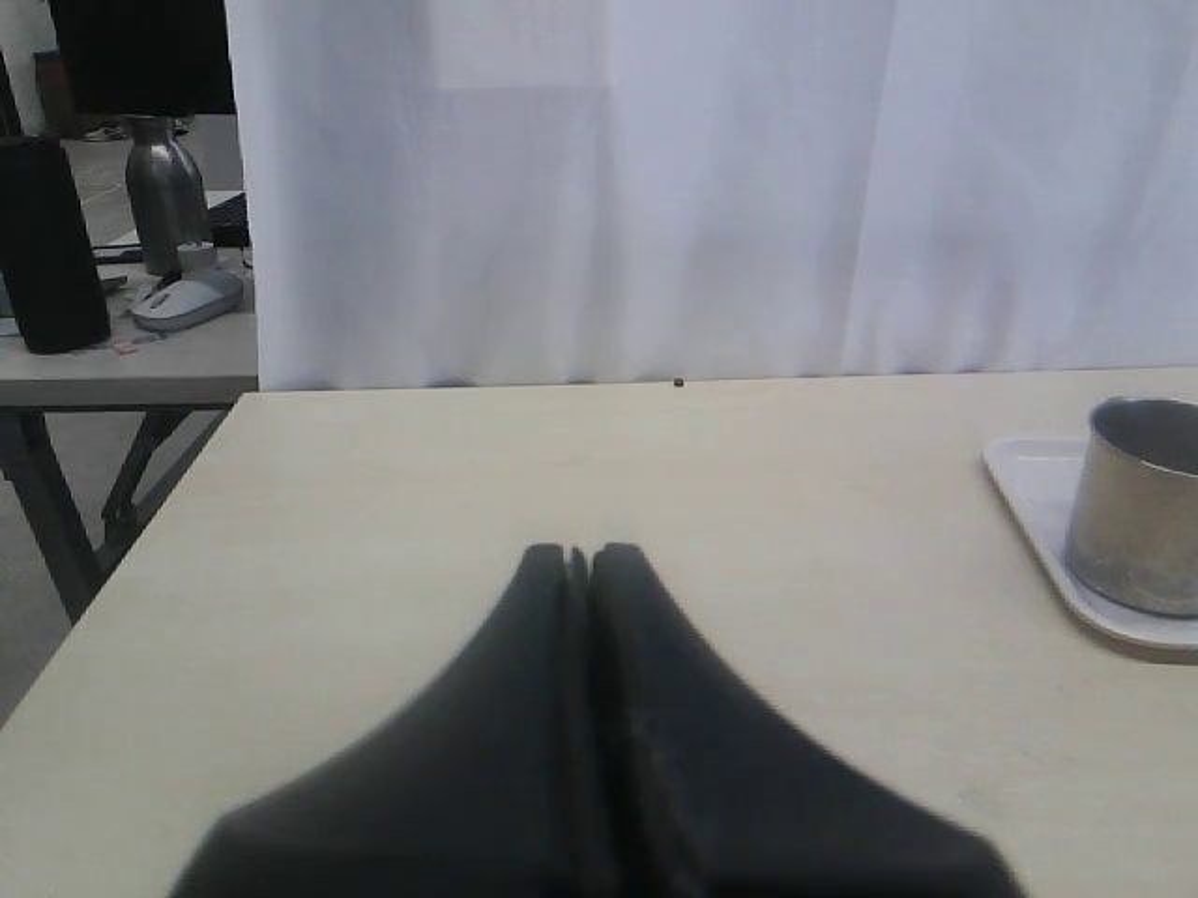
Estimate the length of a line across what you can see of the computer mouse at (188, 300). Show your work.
Actual span ≈ 10.7 cm
Edges: (136, 321), (240, 280)
Span in the image = sqrt((240 - 136)^2 + (321 - 280)^2) = 112 px
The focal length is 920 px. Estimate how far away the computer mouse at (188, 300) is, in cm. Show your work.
Depth = focal length * actual span / span in the image = 920 * 10.7 / 112 = 87.9 cm
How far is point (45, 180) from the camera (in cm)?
72.1
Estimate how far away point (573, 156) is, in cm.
60.4
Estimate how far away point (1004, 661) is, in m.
0.42
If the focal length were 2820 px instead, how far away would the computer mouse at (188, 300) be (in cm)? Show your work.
Depth = focal length * actual span / span in the image = 2820 * 10.7 / 112 = 269.4 cm
